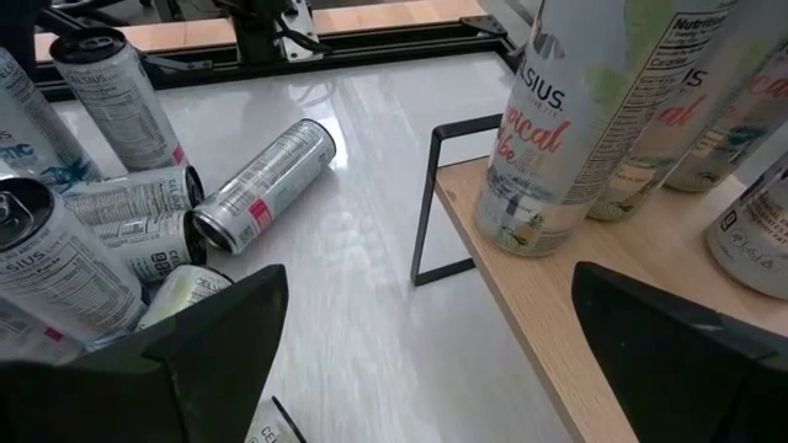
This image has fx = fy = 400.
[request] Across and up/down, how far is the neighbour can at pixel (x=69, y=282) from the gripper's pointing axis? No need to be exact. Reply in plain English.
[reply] To center the neighbour can at pixel (x=69, y=282) on the tool axis, the gripper moves 0.20 m left and 0.06 m down.
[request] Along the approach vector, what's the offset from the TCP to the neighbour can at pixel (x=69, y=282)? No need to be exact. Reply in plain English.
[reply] The forward offset of the neighbour can at pixel (x=69, y=282) from the gripper's fingertips along the gripper's pointing direction is 0.11 m.
